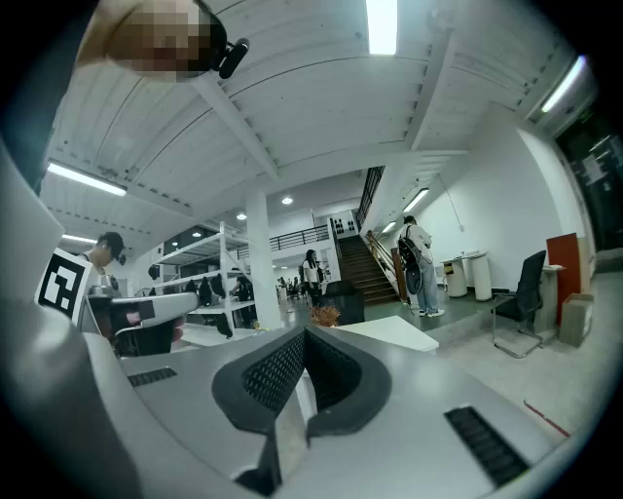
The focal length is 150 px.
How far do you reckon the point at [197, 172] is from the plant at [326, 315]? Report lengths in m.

2.36 m.

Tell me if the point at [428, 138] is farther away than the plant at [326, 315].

Yes.

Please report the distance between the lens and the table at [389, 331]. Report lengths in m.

0.86 m.

